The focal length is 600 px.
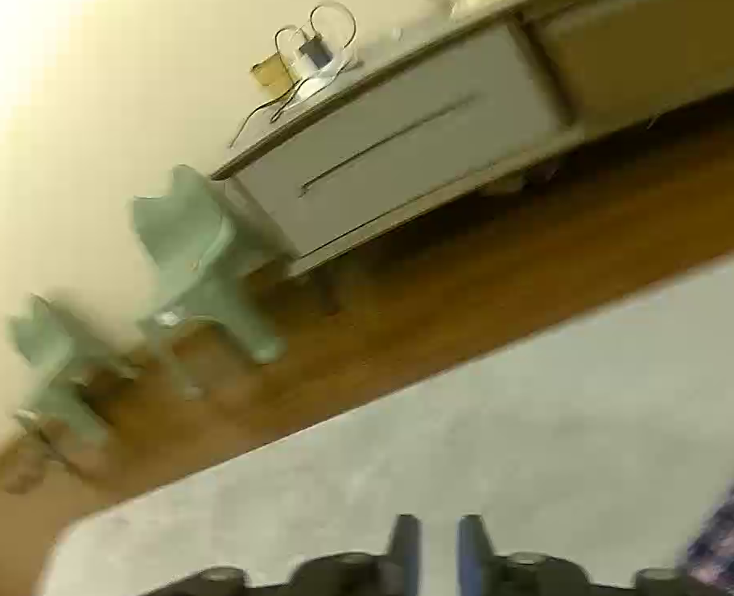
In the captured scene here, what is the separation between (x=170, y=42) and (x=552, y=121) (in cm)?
87.2

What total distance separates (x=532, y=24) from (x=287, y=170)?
50.5 cm

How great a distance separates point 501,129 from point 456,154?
0.301 ft

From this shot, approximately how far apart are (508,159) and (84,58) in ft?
3.42

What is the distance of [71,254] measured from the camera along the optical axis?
1618 mm

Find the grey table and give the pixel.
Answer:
[511, 428]

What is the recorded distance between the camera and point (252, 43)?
1.25 meters

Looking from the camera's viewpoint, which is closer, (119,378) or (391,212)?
(391,212)

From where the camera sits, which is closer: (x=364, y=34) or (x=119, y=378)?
(x=364, y=34)

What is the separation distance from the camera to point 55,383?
67.87 inches

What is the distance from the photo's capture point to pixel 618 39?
0.85m

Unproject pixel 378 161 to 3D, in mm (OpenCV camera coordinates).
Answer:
(18, -248, 1069)

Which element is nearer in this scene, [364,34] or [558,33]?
[558,33]

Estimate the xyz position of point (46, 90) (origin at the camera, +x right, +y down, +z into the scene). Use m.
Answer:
(-0.830, -0.564, 1.332)

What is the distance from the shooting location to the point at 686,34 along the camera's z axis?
2.700 feet

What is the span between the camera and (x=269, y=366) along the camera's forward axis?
1293 mm

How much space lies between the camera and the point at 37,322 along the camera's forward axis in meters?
1.74

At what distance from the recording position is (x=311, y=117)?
3.406 feet
